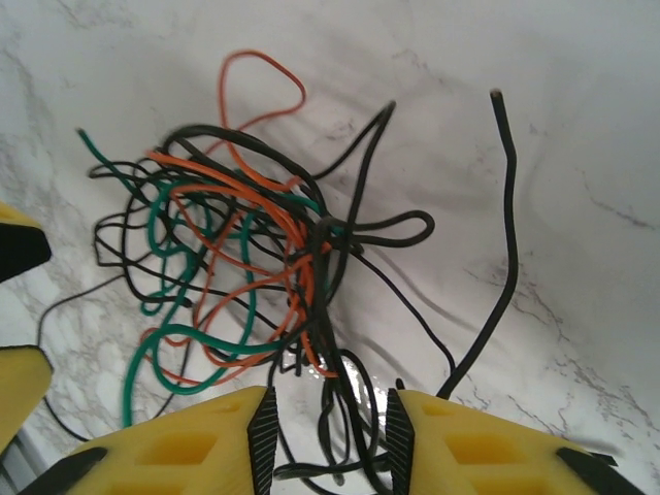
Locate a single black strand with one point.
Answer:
(510, 228)

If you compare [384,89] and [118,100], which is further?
[118,100]

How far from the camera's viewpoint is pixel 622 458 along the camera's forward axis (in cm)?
12.5

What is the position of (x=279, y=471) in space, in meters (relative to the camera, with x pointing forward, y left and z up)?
(0.179, 0.022, -0.098)

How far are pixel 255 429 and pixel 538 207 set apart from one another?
114 mm

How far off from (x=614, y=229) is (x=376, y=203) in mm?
80

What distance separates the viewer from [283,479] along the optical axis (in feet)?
0.588

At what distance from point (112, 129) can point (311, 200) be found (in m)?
0.145

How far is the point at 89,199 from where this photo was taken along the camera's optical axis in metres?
0.244

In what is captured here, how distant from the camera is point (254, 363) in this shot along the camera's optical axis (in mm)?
182

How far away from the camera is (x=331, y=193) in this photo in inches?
6.73

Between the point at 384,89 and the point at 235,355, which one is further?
the point at 235,355

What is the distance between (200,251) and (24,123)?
0.187 meters

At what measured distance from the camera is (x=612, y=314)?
0.127 meters

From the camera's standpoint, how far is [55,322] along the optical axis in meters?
0.259

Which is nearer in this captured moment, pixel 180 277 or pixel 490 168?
pixel 490 168

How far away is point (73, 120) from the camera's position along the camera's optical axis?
251mm

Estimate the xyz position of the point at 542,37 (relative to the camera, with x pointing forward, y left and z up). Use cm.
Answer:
(13.6, -7.2, 7.2)
